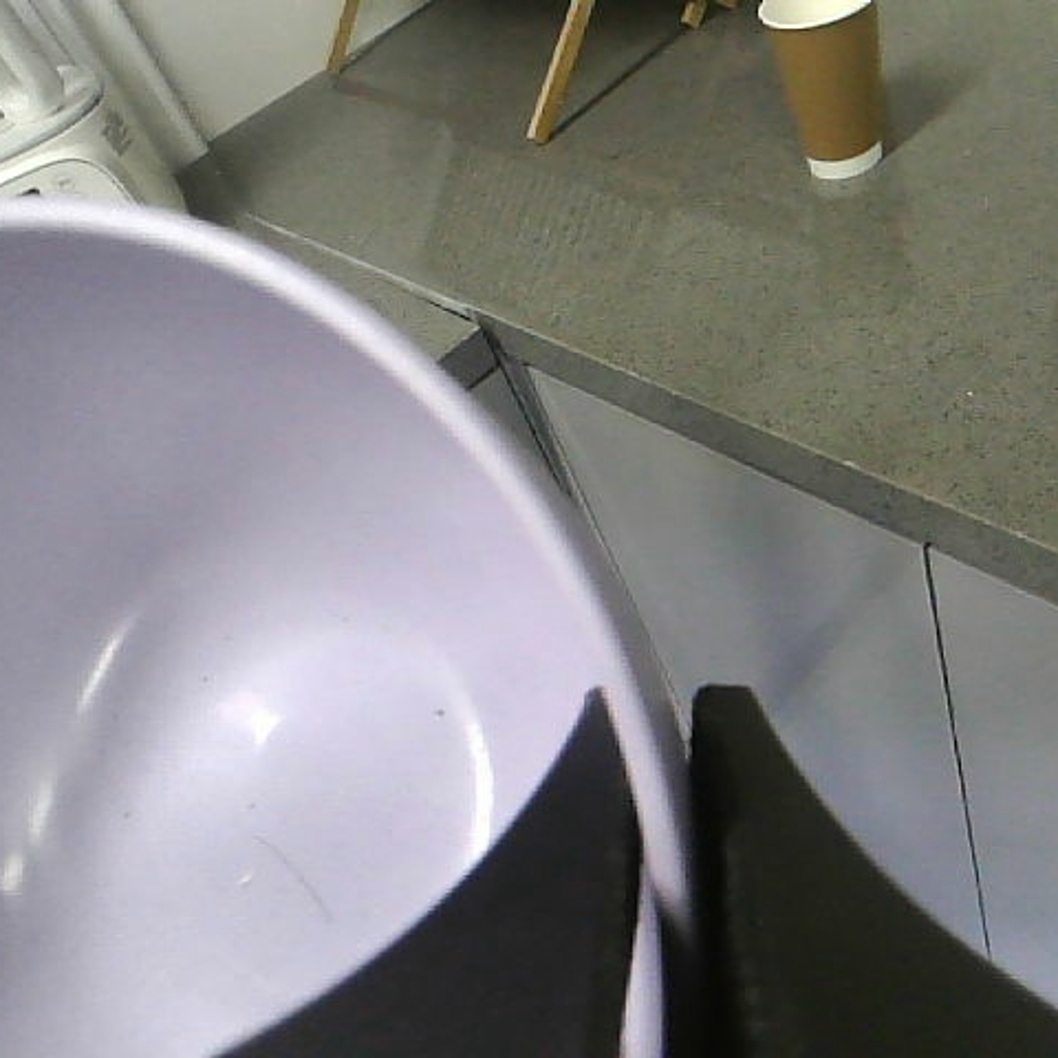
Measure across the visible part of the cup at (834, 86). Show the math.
True size ≈ 7.0 cm
Opposite edges: (786, 90), (881, 83)
Size in pixels = √((881 − 786)² + (90 − 83)²) = 95 px
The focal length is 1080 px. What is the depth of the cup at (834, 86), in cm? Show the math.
Distance = focal length × true size / size in pixels = 1080 × 7.0 / 95 = 79.6 cm
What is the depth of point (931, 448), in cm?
63.1
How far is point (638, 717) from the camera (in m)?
0.10
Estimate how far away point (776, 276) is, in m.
0.79
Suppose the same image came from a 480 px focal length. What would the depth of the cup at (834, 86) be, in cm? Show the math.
Distance = focal length × true size / size in pixels = 480 × 7.0 / 95 = 35.4 cm
